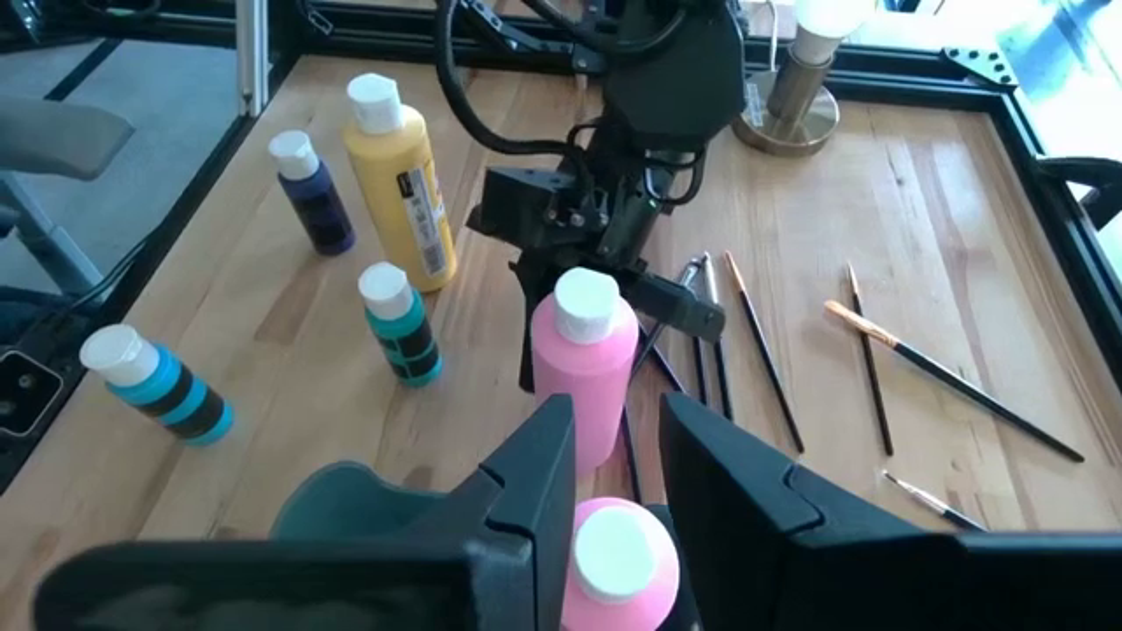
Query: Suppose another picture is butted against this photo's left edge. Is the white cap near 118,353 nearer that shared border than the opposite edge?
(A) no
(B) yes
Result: B
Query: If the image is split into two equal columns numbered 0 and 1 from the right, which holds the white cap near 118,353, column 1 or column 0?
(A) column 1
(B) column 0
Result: A
